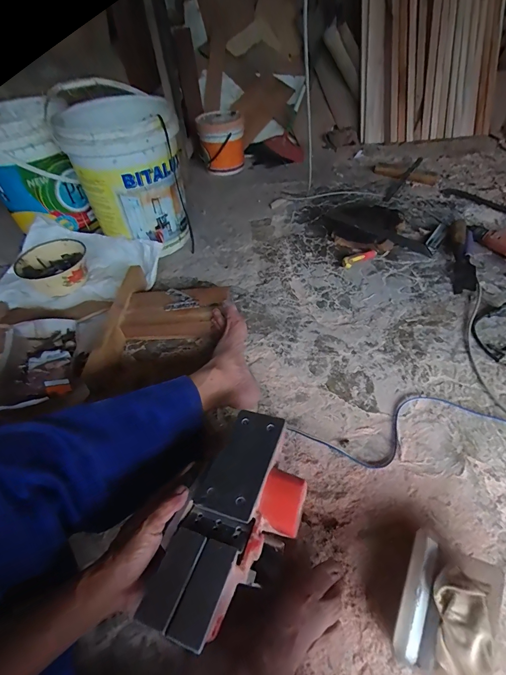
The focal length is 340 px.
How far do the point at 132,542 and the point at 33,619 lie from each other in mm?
103

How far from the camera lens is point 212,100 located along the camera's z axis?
177.9 centimetres

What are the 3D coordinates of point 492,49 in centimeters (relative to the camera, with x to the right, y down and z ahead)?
(101.9, -122.5, 144.0)

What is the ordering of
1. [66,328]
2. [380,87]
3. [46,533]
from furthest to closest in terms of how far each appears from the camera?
[380,87]
[66,328]
[46,533]

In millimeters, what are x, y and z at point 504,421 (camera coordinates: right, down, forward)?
(460, 153, 618)

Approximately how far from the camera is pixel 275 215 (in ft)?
3.89

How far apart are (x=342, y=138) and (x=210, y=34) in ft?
2.87

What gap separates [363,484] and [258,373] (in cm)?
28.8

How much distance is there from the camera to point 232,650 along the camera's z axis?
39.0 centimetres

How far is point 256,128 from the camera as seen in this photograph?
1.64 meters

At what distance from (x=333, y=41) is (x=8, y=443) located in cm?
200.5

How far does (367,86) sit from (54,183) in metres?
1.45

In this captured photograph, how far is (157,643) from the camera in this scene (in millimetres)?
452

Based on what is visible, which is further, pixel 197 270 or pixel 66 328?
pixel 197 270

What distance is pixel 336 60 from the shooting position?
158.6cm

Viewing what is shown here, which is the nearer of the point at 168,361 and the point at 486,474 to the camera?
the point at 486,474

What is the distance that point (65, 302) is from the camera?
0.91 meters

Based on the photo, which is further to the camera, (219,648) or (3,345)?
(3,345)

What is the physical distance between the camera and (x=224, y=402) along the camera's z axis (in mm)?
627

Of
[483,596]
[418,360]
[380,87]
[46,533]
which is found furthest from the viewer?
[380,87]

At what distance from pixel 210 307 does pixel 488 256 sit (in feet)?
2.60

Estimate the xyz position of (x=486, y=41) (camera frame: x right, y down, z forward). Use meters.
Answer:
(0.984, -1.246, 1.423)

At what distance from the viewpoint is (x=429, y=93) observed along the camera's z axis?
1472mm
